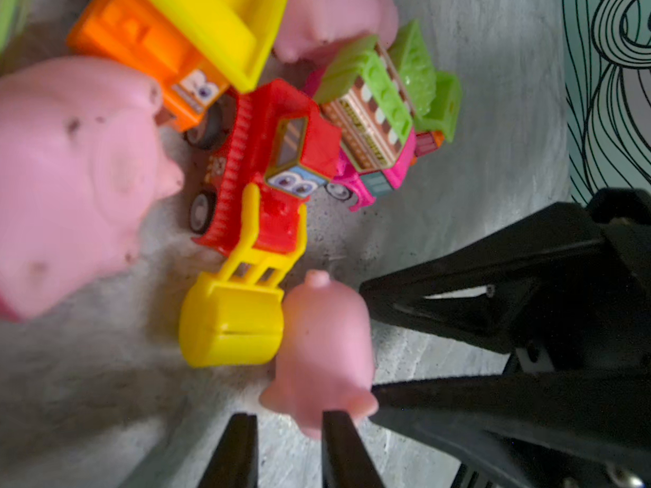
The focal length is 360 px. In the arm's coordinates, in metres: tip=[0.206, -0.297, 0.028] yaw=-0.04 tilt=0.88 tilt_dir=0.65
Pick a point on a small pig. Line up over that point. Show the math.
Small pig: pixel (321, 355)
Going straight down, the gripper lands at: (241, 402)
Gap right in the picture: about 0.010 m
Gap up in the picture: about 0.016 m
Picture right, in the arm's axes = (cos(yaw), sin(yaw)) = (cos(-0.04), sin(-0.04)) = (0.999, -0.040)
Picture up, in the arm's axes = (-sin(yaw), cos(yaw)) = (0.040, 0.999)
Move = gap right * picture right + gap up * picture up = 0.010 * (0.999, -0.040) + 0.016 * (0.040, 0.999) = (0.011, 0.016) m
Goal = tip + move = (0.206, -0.297) + (0.011, 0.016) = (0.217, -0.281) m
Length of the move = sqrt(0.011^2 + 0.016^2) = 0.019 m
Lined up before the move (within 0.02 m)? 0.019 < 0.02, so yes
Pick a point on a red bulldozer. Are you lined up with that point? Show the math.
Red bulldozer: pixel (266, 174)
Going straight down, the gripper lands at: (241, 402)
Gap right in the picture: about -0.013 m (measured in the arm's xy plane; from this camera angle, the point appears right of the landing spot)
Gap up in the picture: about 0.062 m
Picture right, in the arm's axes = (cos(yaw), sin(yaw)) = (cos(-0.04), sin(-0.04)) = (0.999, -0.040)
Picture up, in the arm's axes = (-sin(yaw), cos(yaw)) = (0.040, 0.999)
Move = gap right * picture right + gap up * picture up = -0.013 * (0.999, -0.040) + 0.062 * (0.040, 0.999) = (-0.011, 0.062) m
Goal = tip + move = (0.206, -0.297) + (-0.011, 0.062) = (0.195, -0.235) m
Length of the move = sqrt((-0.011)^2 + 0.062^2) = 0.063 m
Lined up (within 0.02 m)? 0.063 >= 0.02, so no
